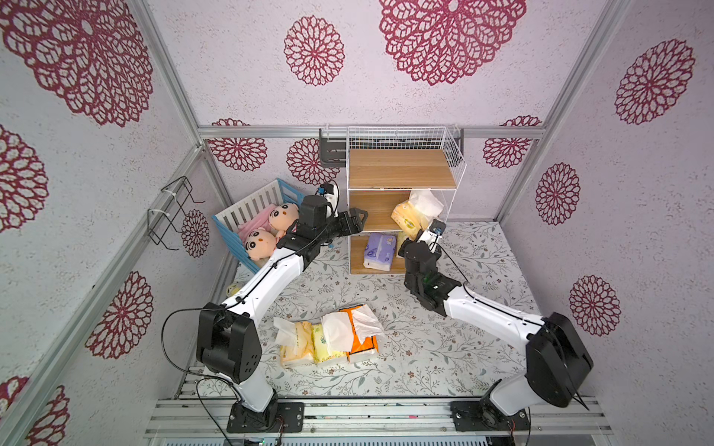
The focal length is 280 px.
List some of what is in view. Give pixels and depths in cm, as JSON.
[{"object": "blue white toy crib", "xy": [230, 219], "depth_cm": 100.6}]
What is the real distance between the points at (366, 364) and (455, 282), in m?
0.407
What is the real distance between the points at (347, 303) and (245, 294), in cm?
53.3
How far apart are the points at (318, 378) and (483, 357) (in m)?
0.515
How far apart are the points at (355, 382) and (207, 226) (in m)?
0.779
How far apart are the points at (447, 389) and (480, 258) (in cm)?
53.7
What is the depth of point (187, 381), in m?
0.844
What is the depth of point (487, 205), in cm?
124.1
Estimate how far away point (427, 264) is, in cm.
59.8
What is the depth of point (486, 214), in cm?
127.2
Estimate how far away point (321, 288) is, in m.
1.025
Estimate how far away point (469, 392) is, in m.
0.801
